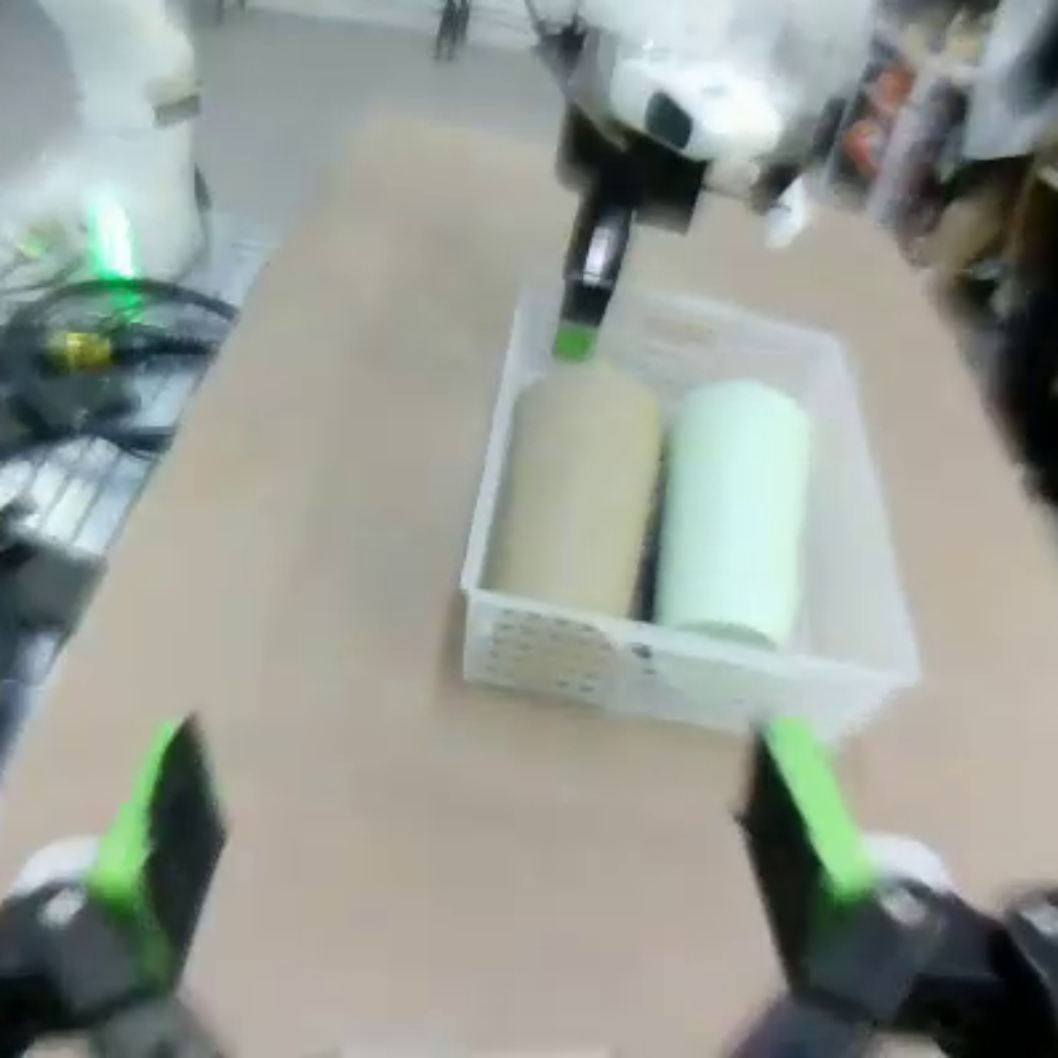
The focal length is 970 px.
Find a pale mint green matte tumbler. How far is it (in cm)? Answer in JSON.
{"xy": [728, 576], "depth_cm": 43.4}
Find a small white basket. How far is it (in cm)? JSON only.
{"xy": [659, 672], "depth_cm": 42.2}
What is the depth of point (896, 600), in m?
0.432
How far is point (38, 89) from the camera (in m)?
2.906
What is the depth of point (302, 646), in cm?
45.4
